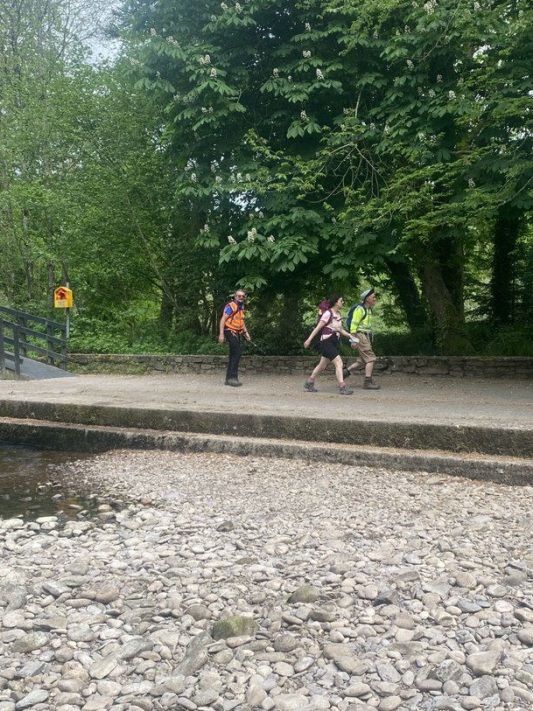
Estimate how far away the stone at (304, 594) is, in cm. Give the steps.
Opposite edges: (287, 597), (319, 596)
Real span ≈ 18.5 cm
Span in the image = sqrt((319 - 287)^2 + (597 - 596)^2) = 32 px
Focal length ≈ 610 px
Distance = focal length * real span / span in the image = 610 * 18.5 / 32 = 352.7 cm
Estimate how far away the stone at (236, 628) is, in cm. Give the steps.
Opposite edges: (210, 631), (256, 624)
Real span ≈ 24.8 cm
Span in the image = sqrt((256 - 210)^2 + (631 - 624)^2) = 47 px
Distance = focal length * real span / span in the image = 610 * 24.8 / 47 = 321.9 cm
